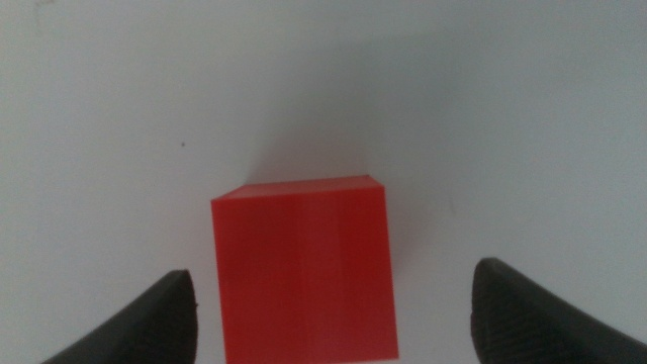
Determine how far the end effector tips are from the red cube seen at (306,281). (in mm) 17 mm
